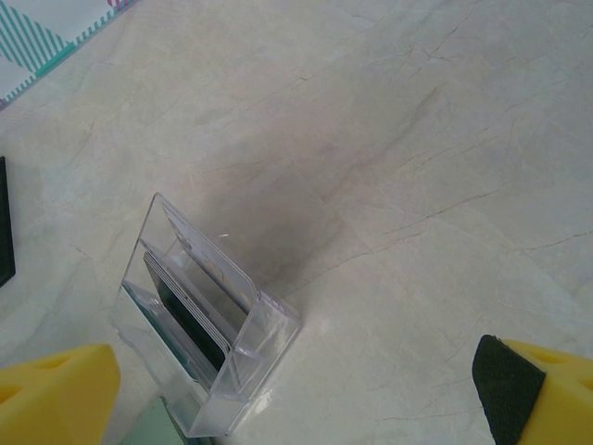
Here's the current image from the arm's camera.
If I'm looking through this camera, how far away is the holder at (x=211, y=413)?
approximately 7.9 in
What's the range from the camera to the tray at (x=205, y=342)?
approximately 8.0 in
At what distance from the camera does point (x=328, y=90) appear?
approximately 9.8 in
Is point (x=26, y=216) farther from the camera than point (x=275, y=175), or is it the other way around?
point (x=26, y=216)
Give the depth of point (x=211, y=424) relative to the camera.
approximately 8.4 in
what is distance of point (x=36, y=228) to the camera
approximately 16.2 in
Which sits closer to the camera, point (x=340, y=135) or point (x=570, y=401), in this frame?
point (x=570, y=401)
